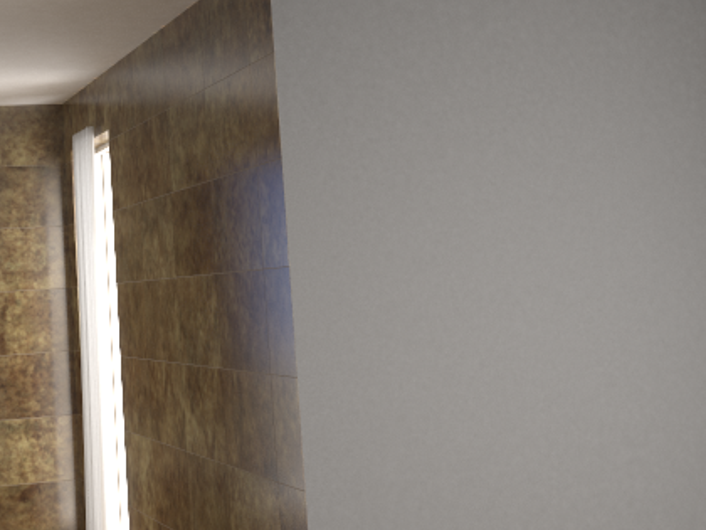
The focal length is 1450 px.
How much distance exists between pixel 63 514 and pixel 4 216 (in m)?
1.70

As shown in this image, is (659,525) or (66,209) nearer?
(659,525)

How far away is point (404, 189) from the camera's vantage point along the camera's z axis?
498 centimetres

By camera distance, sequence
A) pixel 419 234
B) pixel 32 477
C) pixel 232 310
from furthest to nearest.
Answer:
pixel 32 477, pixel 232 310, pixel 419 234

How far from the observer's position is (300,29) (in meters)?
4.86

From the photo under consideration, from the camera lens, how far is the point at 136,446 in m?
6.99

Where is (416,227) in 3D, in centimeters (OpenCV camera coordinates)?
(21, -13, 499)

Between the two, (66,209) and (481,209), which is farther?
(66,209)

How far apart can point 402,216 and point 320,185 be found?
308 millimetres

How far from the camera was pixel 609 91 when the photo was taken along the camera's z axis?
17.3 feet

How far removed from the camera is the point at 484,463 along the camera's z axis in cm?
505

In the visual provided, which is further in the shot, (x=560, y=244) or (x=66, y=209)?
(x=66, y=209)

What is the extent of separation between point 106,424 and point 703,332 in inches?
131

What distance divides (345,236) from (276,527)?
103cm

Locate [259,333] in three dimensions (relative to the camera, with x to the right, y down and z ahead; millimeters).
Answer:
(-330, 234, 5148)

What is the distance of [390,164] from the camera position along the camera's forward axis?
16.3ft

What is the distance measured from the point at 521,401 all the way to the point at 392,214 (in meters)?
0.77

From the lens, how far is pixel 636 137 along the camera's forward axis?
532 cm

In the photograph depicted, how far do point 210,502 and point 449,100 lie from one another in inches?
75.2

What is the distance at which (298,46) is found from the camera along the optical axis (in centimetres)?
486

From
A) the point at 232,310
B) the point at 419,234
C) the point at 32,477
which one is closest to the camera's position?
the point at 419,234

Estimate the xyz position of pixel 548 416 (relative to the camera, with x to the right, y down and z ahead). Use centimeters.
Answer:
(65, 50, 514)

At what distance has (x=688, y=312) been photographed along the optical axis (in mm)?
5364
